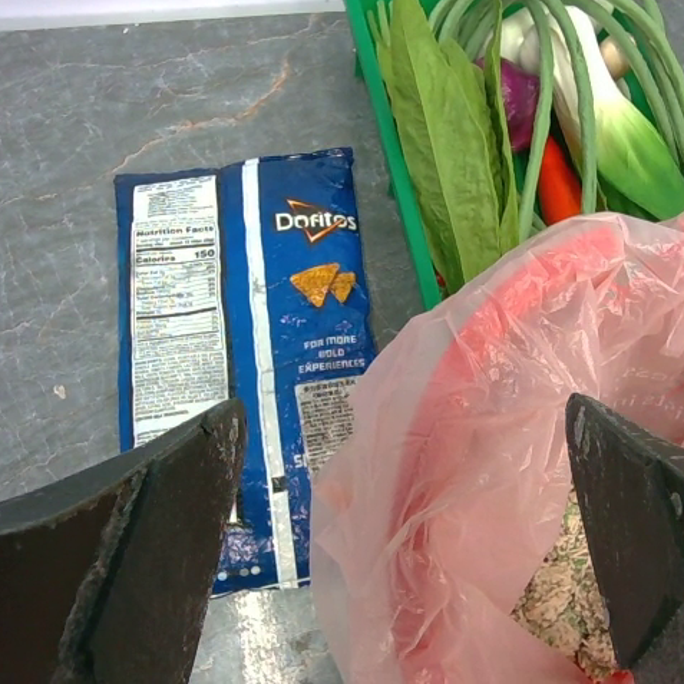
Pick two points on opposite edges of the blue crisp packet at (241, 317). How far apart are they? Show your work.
Physical span: about 29.8 cm
Edge pixels: (230, 165), (262, 587)
Span in the image = sqrt((262 - 230)^2 + (587 - 165)^2) = 423 px
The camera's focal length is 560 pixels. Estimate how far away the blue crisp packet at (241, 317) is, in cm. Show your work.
Distance from the camera = focal length * physical span / span in the image = 560 * 29.8 / 423 = 39.5 cm
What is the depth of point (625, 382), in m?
0.309
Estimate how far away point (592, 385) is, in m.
0.206
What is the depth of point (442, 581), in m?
0.165
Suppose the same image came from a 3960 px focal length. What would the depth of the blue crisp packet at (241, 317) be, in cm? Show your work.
Distance from the camera = focal length * physical span / span in the image = 3960 * 29.8 / 423 = 279.0 cm
